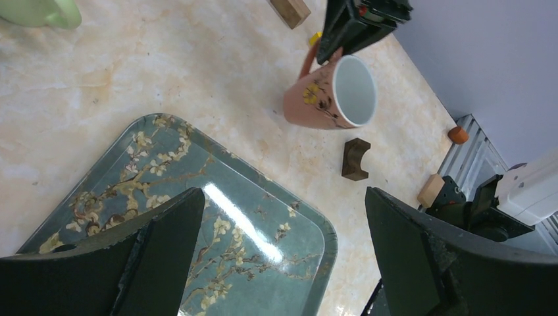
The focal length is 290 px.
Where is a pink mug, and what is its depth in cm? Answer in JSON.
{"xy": [330, 100], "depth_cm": 29.9}
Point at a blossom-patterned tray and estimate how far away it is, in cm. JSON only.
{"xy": [262, 264], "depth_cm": 35.3}
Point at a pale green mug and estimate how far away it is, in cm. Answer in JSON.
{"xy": [33, 13], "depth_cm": 27.4}
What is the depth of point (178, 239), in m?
0.114
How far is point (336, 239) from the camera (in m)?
0.397
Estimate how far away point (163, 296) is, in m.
0.100
